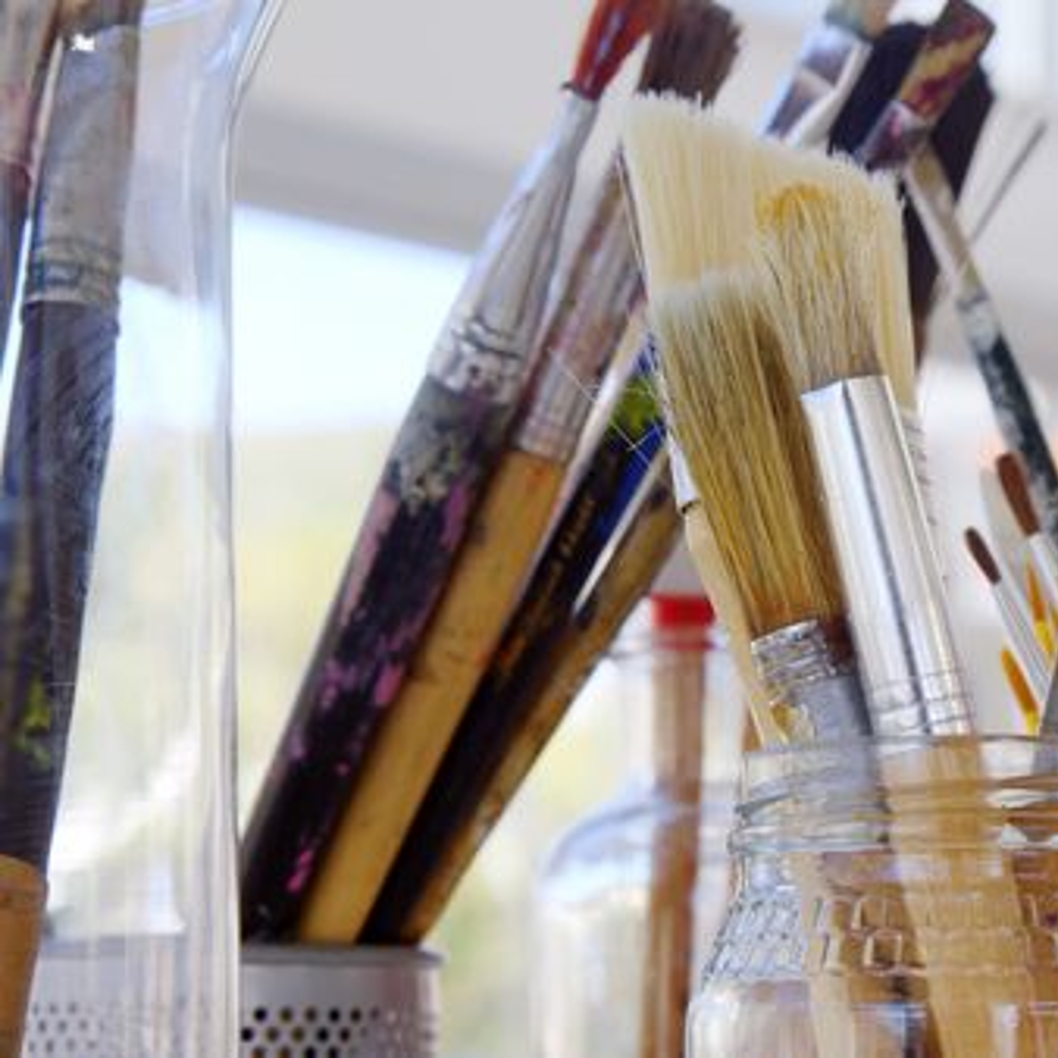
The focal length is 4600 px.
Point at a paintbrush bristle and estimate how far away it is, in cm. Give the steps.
Location: (746, 446)
Edge pixels: (702, 280), (796, 621)
Size in the image = √((796 - 702)² + (621 - 280)²) = 354 px
Real size ≈ 5.8 cm
Distance = focal length × real size / size in the image = 4600 × 5.8 / 354 = 75.4 cm
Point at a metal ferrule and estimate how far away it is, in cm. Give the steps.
Location: (887, 561)
Edge pixels: (843, 380), (928, 734)
Size in the image = √((928 - 843)² + (734 - 380)²) = 364 px
Real size ≈ 5.8 cm
Distance = focal length × real size / size in the image = 4600 × 5.8 / 364 = 73.3 cm
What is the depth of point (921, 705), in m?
0.733
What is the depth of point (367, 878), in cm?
90.5
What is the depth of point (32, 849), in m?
0.746
